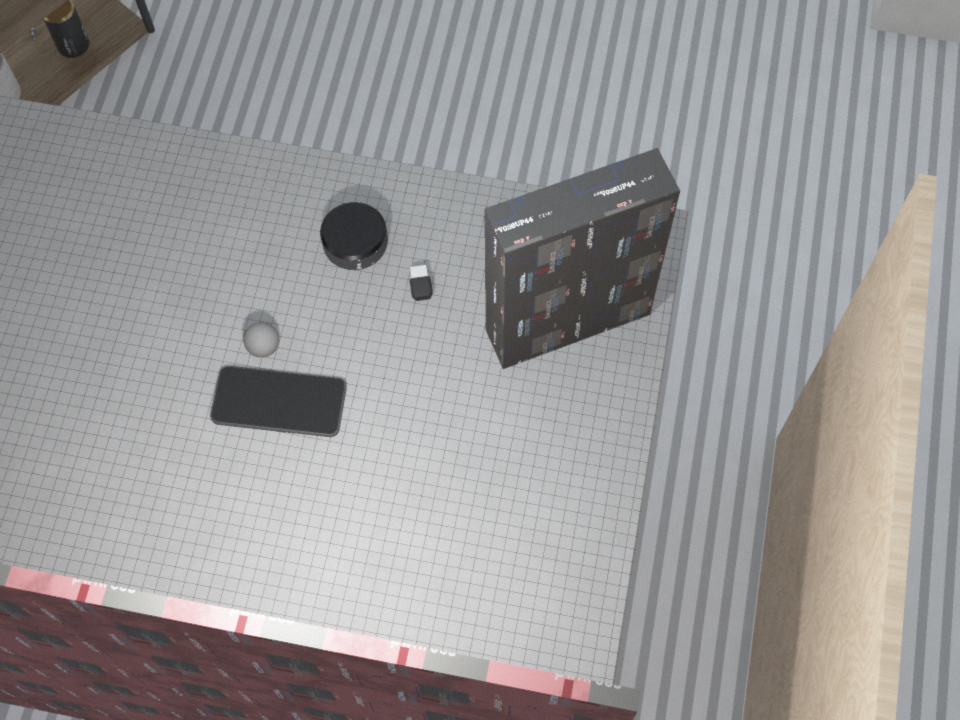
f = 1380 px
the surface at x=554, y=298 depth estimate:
1.59 metres
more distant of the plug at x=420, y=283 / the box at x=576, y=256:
The plug
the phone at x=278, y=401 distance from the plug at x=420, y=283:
0.23 metres
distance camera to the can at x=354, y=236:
1.75 metres
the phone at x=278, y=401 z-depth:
1.69 metres
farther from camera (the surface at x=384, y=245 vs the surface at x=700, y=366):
The surface at x=700, y=366
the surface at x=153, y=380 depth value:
1.71 metres
